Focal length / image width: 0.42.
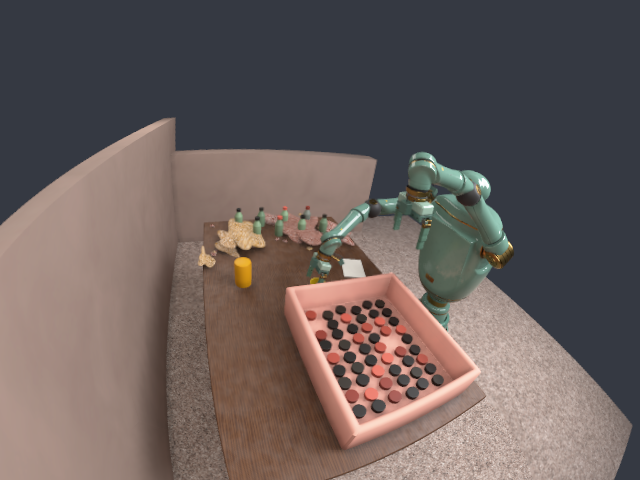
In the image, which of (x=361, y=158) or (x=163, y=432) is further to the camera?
(x=361, y=158)

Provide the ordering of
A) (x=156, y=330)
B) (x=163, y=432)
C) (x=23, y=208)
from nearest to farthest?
1. (x=23, y=208)
2. (x=163, y=432)
3. (x=156, y=330)

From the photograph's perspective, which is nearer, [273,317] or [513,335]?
[273,317]

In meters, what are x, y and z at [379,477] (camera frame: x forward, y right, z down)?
(1.026, 0.324, 1.293)

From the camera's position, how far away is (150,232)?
4.996 ft

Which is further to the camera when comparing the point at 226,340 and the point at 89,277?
the point at 226,340

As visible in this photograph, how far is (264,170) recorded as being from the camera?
8.946ft

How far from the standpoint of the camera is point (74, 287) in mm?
529

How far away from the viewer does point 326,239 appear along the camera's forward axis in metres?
1.099

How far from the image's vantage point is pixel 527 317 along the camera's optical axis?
233.5 cm

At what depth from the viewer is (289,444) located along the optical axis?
0.614 metres

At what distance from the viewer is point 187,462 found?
37.17 inches

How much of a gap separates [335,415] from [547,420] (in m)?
2.059

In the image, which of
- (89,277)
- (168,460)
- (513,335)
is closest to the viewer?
(89,277)

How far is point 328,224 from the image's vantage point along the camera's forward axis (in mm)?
1847

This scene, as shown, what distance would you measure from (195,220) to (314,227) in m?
1.626

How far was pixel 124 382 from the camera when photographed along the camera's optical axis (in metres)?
0.740

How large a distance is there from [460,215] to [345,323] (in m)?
0.668

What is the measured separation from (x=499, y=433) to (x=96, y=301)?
2354mm

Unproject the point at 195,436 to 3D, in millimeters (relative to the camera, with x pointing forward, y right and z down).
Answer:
(1095, -693, 1094)

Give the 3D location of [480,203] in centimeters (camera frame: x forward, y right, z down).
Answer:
(81.0, 55.8, -12.7)

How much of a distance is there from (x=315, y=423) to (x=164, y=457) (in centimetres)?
92.8

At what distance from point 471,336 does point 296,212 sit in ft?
7.571
